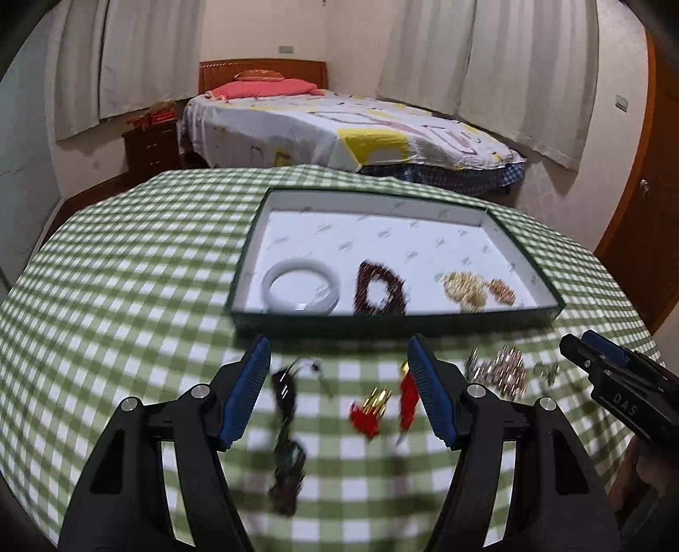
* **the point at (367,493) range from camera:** 11.3 centimetres
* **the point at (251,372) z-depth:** 8.9 centimetres
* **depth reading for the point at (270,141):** 69.2 centimetres
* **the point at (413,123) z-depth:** 88.6 centimetres
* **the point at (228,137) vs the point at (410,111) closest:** the point at (228,137)
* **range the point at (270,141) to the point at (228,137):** 42.8 centimetres
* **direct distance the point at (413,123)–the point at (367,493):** 109.5 centimetres
